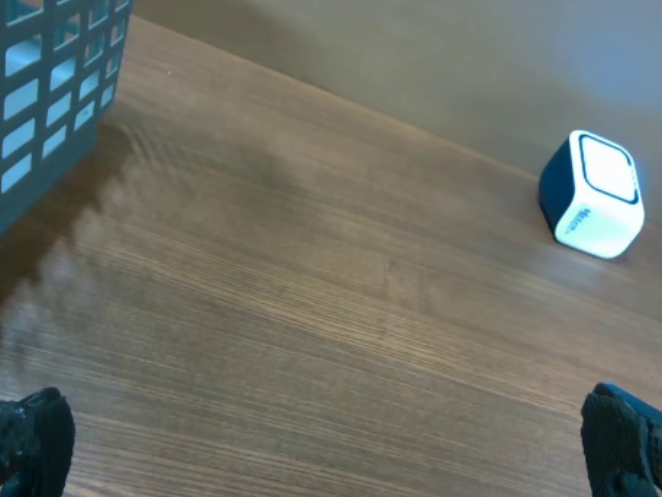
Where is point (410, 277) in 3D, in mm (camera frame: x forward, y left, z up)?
(385, -65, -24)

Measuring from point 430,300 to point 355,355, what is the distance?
9.5 cm

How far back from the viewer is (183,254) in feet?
1.053

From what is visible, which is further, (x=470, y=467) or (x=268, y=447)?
(x=470, y=467)

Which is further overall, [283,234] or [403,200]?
[403,200]

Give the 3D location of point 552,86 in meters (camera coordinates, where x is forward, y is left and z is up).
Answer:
(0.567, -0.271, 0.198)

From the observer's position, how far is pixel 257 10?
21.99 inches

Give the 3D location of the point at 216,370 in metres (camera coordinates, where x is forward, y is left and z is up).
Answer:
(0.266, 0.064, -0.069)

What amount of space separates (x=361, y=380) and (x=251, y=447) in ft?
0.271

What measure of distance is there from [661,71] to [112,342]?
0.635m

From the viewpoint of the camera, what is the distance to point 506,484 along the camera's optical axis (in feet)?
0.897

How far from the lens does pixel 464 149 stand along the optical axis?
0.614m

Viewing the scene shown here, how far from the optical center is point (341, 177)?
1.513 ft

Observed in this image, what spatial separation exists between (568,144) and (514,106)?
0.091 m

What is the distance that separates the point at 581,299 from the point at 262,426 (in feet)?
1.135

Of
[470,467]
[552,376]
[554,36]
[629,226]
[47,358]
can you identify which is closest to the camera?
[47,358]

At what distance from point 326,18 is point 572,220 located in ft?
1.191

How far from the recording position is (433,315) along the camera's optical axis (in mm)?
362

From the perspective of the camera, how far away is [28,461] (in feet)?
0.242

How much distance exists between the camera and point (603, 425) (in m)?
0.081

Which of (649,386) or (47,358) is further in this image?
(649,386)

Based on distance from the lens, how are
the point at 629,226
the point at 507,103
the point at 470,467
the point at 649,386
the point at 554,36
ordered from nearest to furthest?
the point at 470,467, the point at 649,386, the point at 629,226, the point at 554,36, the point at 507,103

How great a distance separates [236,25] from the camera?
0.573 metres
